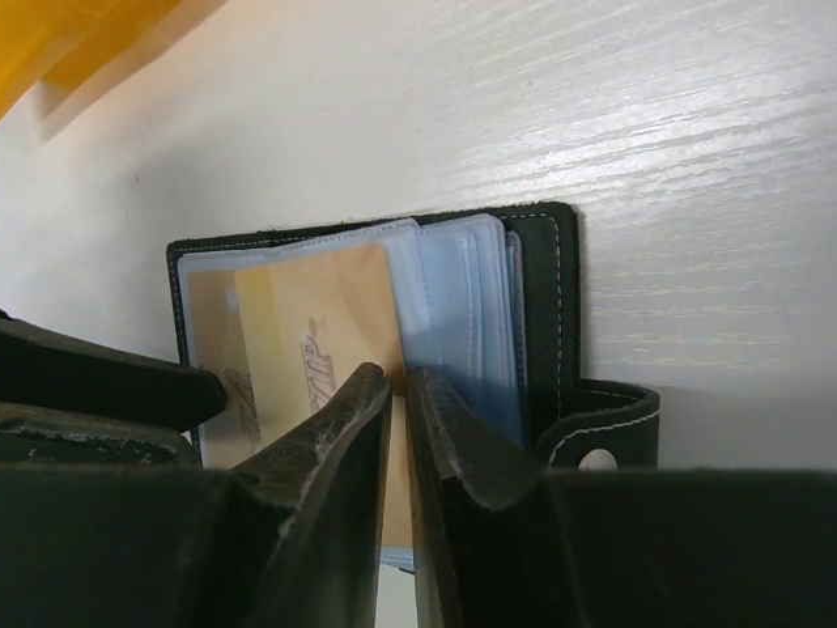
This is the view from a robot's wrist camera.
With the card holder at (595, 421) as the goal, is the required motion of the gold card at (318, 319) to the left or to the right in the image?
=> Right.
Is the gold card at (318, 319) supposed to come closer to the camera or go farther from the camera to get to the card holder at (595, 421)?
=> Closer.
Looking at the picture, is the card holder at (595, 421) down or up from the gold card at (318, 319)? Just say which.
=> Down.
